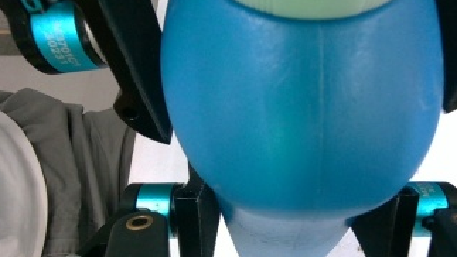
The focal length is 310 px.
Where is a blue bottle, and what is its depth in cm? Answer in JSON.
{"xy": [303, 96], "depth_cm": 4.1}
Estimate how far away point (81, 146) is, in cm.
35.8
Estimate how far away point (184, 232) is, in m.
0.075
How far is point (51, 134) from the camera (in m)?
0.345
